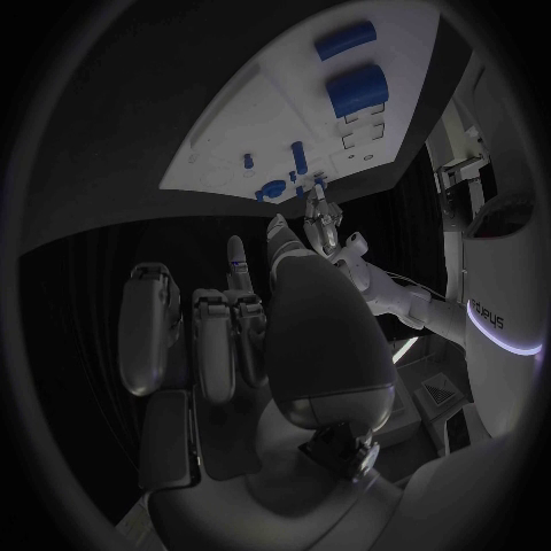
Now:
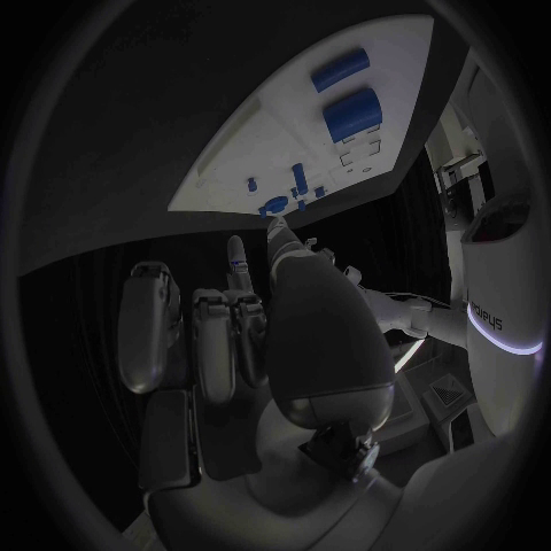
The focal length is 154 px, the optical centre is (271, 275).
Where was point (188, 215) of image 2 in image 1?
[181, 195]
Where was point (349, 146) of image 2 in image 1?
[352, 127]
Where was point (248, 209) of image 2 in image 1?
[244, 192]
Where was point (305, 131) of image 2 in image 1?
[307, 106]
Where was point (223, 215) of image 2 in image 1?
[217, 197]
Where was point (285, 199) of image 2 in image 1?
[283, 183]
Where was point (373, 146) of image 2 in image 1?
[377, 129]
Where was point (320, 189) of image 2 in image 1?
[320, 176]
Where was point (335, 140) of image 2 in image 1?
[339, 115]
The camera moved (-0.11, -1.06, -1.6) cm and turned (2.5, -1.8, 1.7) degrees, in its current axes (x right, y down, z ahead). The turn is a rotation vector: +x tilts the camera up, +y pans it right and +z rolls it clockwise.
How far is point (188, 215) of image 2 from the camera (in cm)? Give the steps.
In image 1: (181, 195)
Lens distortion: too large to triangulate
Depth ~ 30.0 cm
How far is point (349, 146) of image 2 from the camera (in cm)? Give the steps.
In image 1: (352, 127)
Lens distortion: too large to triangulate
Depth ~ 17.9 cm
